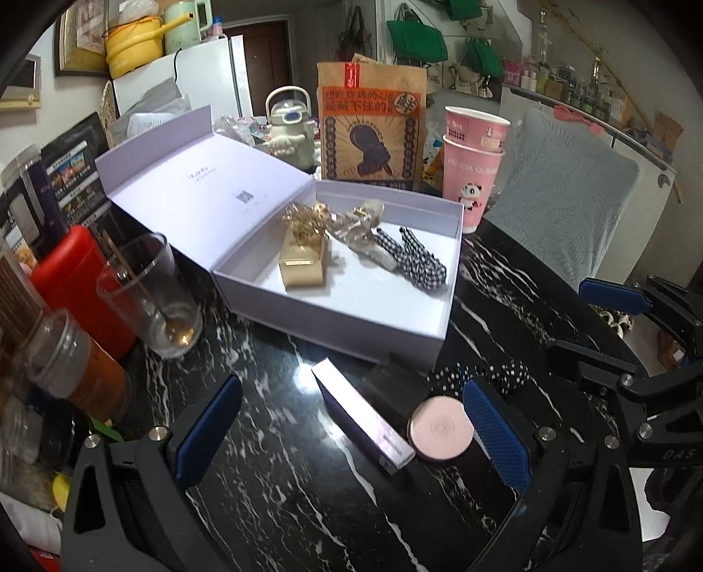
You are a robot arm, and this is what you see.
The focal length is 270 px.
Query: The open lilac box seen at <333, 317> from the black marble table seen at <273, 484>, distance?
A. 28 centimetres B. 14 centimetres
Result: B. 14 centimetres
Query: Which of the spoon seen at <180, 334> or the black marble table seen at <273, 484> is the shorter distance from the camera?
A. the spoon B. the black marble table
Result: B. the black marble table
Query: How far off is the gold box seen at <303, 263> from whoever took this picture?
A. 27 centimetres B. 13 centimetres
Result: A. 27 centimetres
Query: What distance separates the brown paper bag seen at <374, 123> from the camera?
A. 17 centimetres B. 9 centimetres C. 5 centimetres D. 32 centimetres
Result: D. 32 centimetres
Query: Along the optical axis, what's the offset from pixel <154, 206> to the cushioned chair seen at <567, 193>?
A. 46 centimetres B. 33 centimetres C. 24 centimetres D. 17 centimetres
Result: B. 33 centimetres
